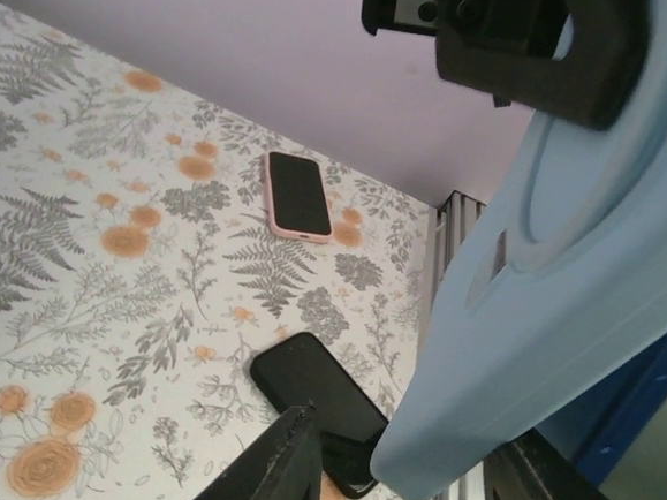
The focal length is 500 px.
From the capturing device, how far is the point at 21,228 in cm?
47.4

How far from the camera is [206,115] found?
0.696 metres

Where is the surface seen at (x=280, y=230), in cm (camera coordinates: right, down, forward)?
(-5.9, -2.2, 58.3)

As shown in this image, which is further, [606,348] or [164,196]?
[164,196]

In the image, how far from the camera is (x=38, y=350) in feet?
1.331

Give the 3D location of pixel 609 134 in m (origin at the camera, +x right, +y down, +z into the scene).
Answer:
(0.043, -0.018, 0.072)

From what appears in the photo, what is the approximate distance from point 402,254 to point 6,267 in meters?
0.415

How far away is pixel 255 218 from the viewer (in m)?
0.593

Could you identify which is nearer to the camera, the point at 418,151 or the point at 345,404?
the point at 345,404

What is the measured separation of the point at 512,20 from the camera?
11.7 centimetres

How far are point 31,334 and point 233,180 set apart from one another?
0.284 metres

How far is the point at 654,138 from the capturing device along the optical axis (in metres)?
0.058

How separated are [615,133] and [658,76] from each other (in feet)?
0.038

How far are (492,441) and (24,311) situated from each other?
43.5 cm

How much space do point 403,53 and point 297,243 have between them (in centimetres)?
31.2

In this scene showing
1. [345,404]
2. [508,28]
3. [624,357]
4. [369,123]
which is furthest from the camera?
[369,123]

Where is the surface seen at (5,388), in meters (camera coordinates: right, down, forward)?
(-0.230, 0.098, 0.379)

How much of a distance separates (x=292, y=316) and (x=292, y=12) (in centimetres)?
42.0

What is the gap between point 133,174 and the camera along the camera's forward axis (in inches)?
22.42

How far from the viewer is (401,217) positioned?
27.80 inches

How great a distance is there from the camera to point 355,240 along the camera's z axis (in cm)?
63.4

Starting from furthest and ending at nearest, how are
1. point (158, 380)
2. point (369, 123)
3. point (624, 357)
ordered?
point (369, 123), point (158, 380), point (624, 357)

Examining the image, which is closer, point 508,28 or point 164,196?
point 508,28
